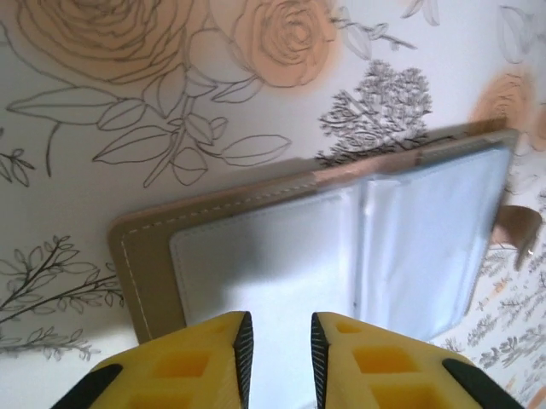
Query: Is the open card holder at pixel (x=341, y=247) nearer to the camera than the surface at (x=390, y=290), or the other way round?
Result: the open card holder at pixel (x=341, y=247)
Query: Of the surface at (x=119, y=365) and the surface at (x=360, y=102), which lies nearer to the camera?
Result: the surface at (x=119, y=365)
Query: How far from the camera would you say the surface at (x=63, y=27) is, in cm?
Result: about 6.4 centimeters
